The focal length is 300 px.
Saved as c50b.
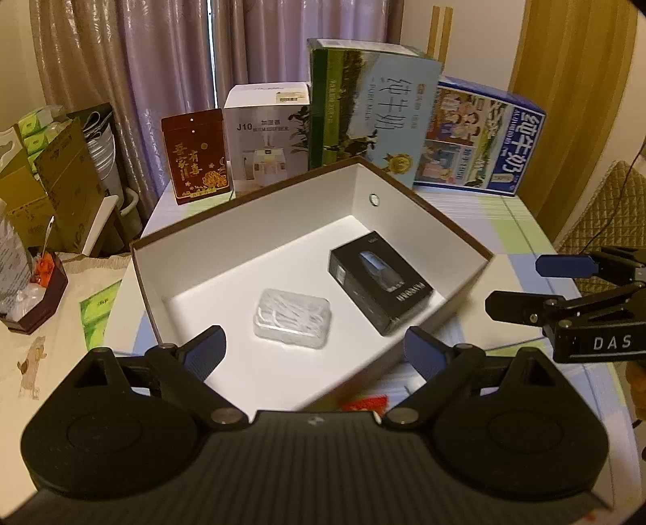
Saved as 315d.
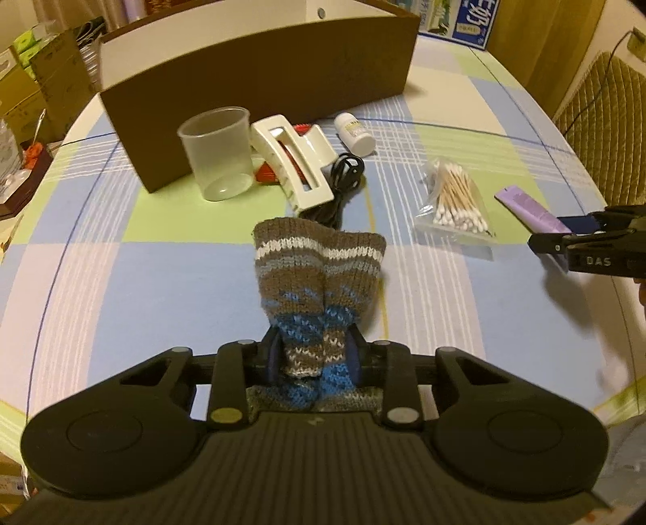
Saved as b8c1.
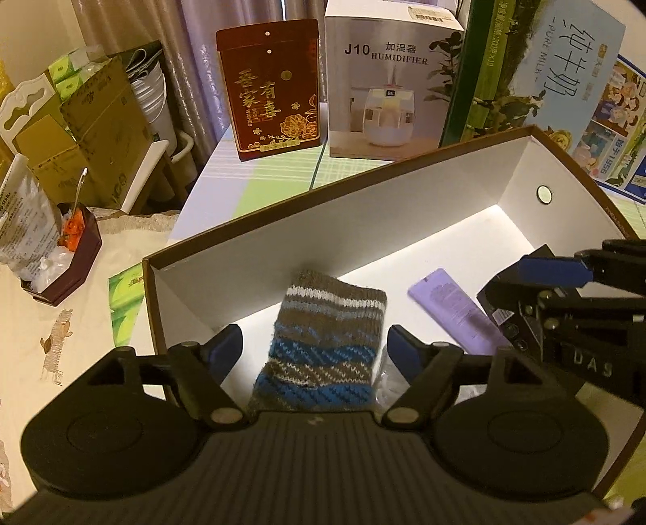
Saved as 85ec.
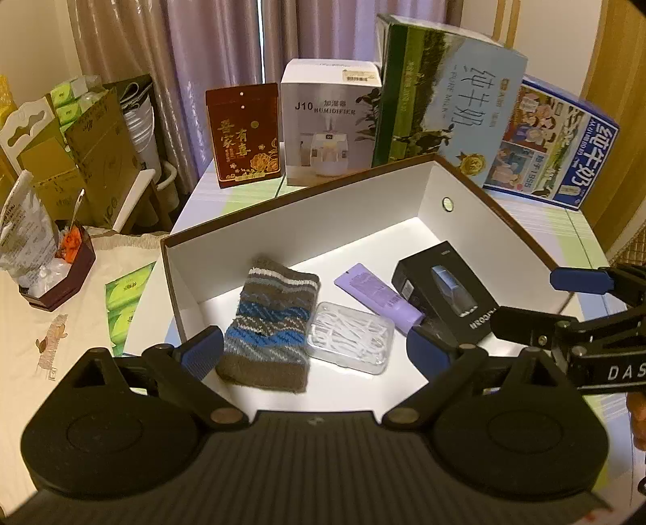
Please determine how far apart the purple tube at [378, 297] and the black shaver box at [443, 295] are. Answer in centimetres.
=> 7.3
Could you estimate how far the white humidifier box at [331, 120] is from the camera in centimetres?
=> 38.8
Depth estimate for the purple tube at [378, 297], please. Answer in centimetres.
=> 33.0
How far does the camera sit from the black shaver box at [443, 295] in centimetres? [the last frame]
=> 30.4
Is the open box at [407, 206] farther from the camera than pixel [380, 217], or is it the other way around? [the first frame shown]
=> pixel [380, 217]
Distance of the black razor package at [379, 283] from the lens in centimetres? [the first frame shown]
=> 36.5
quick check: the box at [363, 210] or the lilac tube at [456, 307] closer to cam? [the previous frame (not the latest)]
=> box
